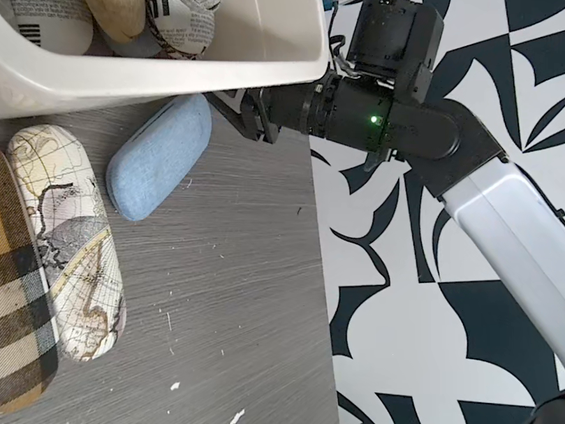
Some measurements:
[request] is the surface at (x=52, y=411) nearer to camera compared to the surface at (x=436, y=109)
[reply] yes
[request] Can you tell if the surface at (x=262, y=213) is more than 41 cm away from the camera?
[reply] yes
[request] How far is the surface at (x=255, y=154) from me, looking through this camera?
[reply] 63.6 cm
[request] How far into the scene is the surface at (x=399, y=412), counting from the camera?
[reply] 81.2 cm
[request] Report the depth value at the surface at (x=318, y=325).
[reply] 75.5 cm
